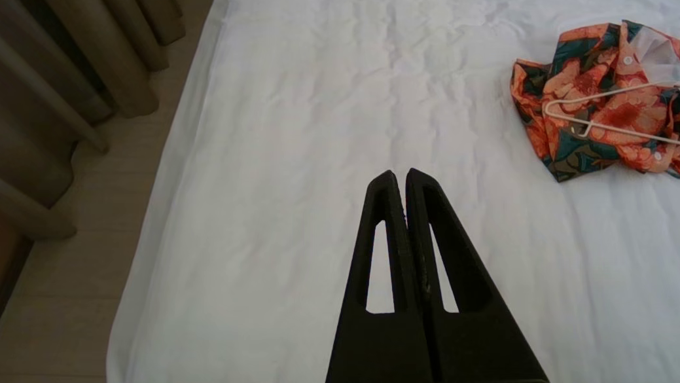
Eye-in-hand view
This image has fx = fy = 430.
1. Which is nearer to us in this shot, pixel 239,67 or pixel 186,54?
Pixel 239,67.
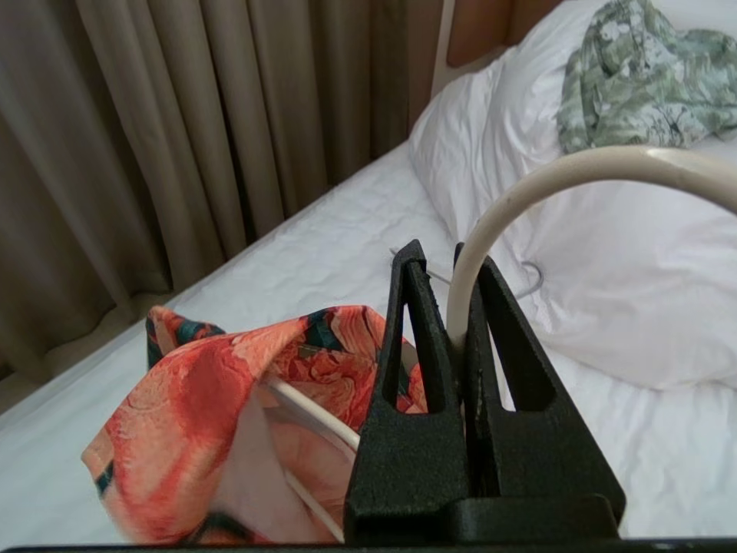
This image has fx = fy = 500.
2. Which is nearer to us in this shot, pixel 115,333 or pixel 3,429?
Pixel 3,429.
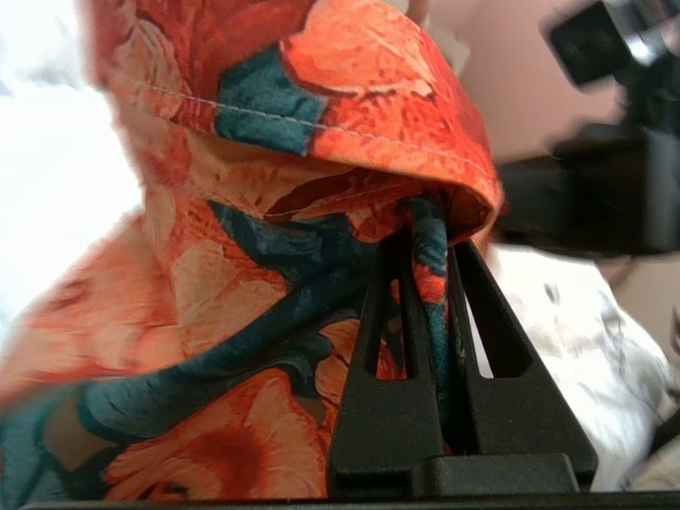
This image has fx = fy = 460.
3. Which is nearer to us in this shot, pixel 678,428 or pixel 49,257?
Pixel 49,257.
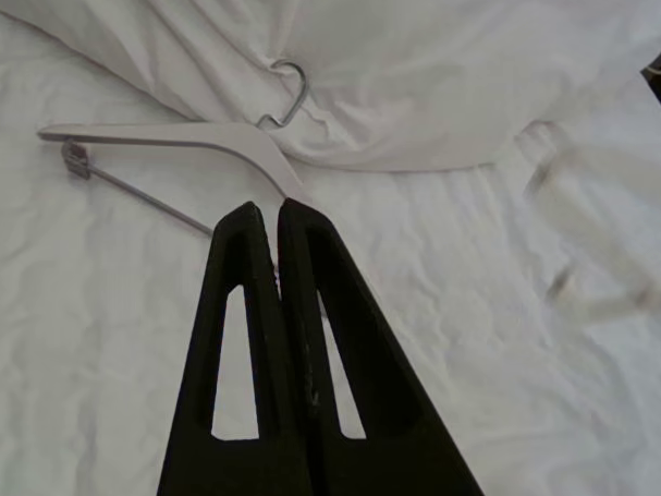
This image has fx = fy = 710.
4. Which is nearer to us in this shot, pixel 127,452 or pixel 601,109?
Pixel 127,452.
